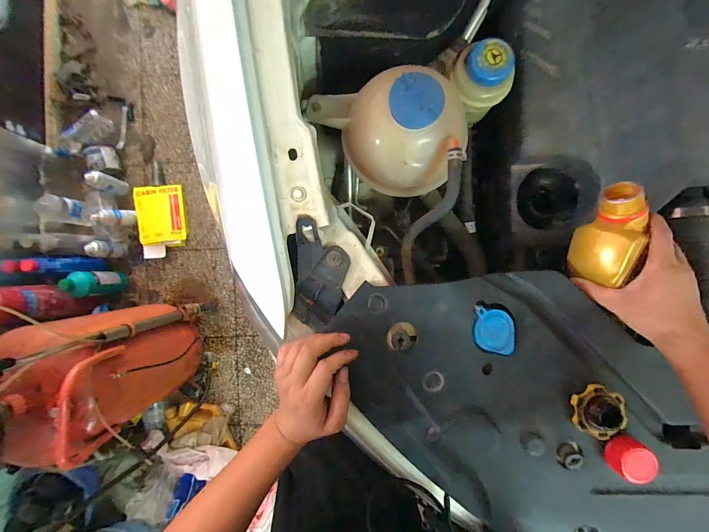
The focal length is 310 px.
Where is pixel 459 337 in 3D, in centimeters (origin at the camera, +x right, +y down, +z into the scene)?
(12.9, 8.8, 38.5)

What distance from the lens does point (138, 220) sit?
1314 mm

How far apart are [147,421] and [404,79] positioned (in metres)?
1.489

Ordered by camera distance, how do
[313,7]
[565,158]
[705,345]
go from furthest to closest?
1. [565,158]
2. [313,7]
3. [705,345]

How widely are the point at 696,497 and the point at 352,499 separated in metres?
0.429

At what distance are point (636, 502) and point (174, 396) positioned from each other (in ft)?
4.763

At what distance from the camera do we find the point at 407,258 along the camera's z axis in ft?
1.370

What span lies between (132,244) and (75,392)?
0.788 meters

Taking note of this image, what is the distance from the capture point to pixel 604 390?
37.8cm

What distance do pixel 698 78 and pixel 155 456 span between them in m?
1.772

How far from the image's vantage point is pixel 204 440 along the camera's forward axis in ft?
4.083

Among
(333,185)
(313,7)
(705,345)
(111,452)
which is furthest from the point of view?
(111,452)

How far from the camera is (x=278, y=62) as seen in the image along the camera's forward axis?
349 mm

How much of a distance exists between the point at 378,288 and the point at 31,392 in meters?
1.031

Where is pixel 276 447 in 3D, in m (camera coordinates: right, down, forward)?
(-0.092, 0.216, 0.371)

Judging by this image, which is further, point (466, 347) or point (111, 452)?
point (111, 452)

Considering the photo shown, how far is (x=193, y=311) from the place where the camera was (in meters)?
1.267

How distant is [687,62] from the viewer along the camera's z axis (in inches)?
16.21

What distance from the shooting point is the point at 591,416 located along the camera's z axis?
379 mm

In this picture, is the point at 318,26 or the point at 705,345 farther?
the point at 318,26

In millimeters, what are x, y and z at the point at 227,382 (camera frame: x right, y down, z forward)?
(-553, 510, 1365)

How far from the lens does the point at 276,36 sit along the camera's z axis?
0.347 meters

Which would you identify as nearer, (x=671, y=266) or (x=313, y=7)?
(x=671, y=266)
